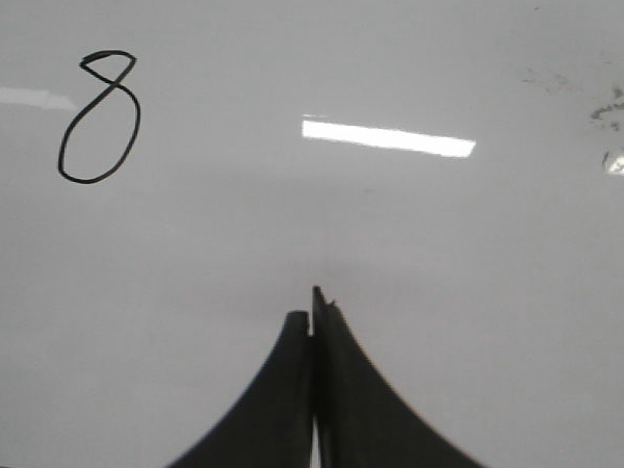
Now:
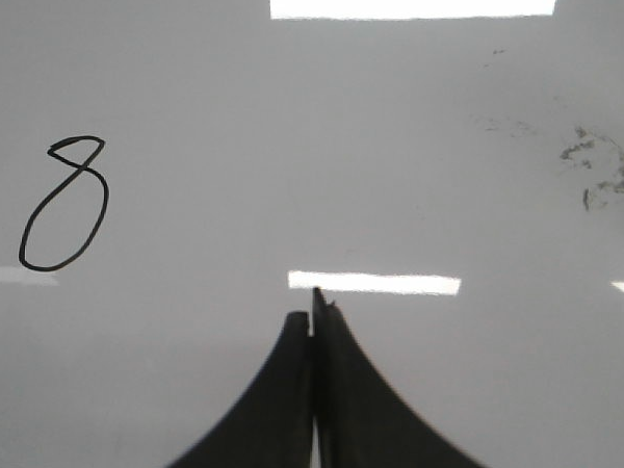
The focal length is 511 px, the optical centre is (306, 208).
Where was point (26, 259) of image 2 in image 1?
[65, 170]
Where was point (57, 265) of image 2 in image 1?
[93, 179]
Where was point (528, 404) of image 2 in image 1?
[510, 338]
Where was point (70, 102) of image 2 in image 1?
[98, 11]
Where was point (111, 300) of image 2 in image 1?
[146, 216]
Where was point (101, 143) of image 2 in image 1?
[132, 59]
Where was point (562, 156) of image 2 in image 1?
[592, 115]
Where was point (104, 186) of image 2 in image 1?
[136, 106]
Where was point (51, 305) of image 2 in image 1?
[91, 215]
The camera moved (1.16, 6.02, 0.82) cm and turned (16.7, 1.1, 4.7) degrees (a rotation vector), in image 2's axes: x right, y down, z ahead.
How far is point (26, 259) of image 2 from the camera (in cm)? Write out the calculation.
Same point in image 1: (65, 170)
Lens distortion: small
With the camera's turn undone = (65, 170) rotated by (-16.7, -1.1, -4.7) degrees = (50, 342)
Parallax in y = 342 - 259 = 83 px
Pixels from centre = 342 - 208 = 134 px
Depth = (focal length · move down - pixels from centre · move ahead) / parallax = (511 · 6.02 - 134 · 0.82) / 83 = (3076.22 - 109.88) / 83 = 2966.34 / 83 = 35.7 cm
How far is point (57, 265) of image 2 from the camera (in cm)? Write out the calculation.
Same point in image 1: (93, 179)
Lens distortion: small
With the camera's turn undone = (93, 179) rotated by (-16.7, -1.1, -4.7) degrees = (79, 350)
Parallax in y = 350 - 265 = 85 px
Pixels from centre = 350 - 208 = 142 px
Depth = (focal length · move down - pixels from centre · move ahead) / parallax = (511 · 6.02 - 142 · 0.82) / 85 = (3076.22 - 116.44) / 85 = 2959.78 / 85 = 34.8 cm
